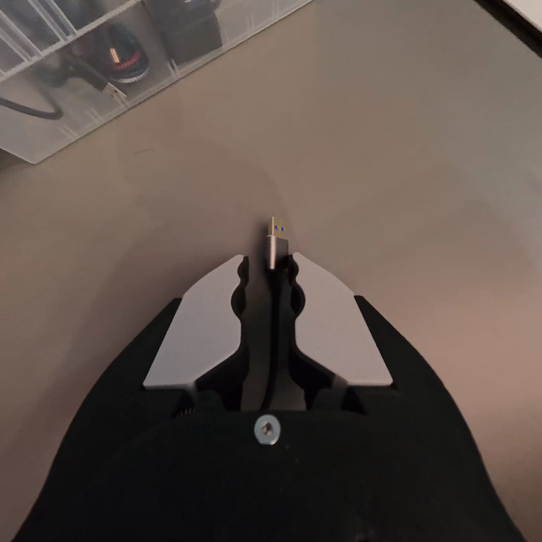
How far are the bare grey table @ (381, 176) and the spot at (233, 120) from each other?
Answer:
The distance is about 11.6 cm.
Between the spot at (27, 164) and the bare grey table @ (381, 176), which is further from where the shot was taken?
Answer:
The spot at (27, 164) is farther.
How far away from the viewer does the spot at (273, 104) sit?
Answer:
Its depth is about 17.1 cm.
Please verify whether the lens is less than 12 cm from the spot at (449, 105).
Answer:
No
Camera distance of the spot at (250, 290)?
Answer:
About 14.6 cm from the camera.
What distance is there between the spot at (149, 158) and the spot at (250, 290)?
Answer:
Straight line: 12.8 cm.
Can you estimate how far the spot at (27, 164) is from the spot at (449, 105)?
Answer:
Approximately 32.0 cm.
What's the depth of the spot at (83, 43) in this frame?
Answer:
Around 13.5 cm.
